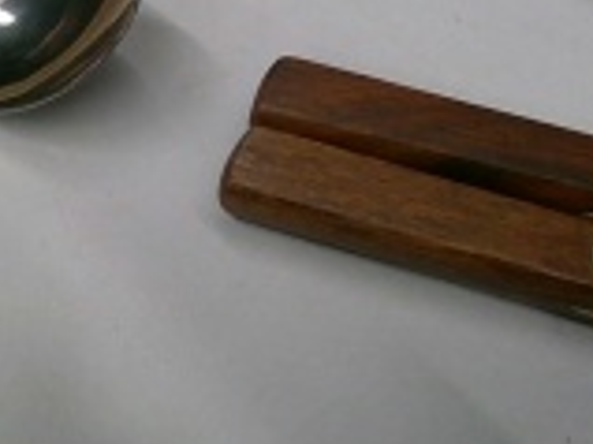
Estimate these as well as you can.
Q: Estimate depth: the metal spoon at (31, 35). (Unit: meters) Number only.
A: 0.148
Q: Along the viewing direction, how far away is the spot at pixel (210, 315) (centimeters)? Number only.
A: 13.1
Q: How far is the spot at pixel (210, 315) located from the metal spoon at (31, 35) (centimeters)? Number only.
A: 6.4
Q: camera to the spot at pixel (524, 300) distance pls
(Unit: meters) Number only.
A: 0.134
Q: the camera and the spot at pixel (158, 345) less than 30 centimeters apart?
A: Yes
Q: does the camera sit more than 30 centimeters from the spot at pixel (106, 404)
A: No
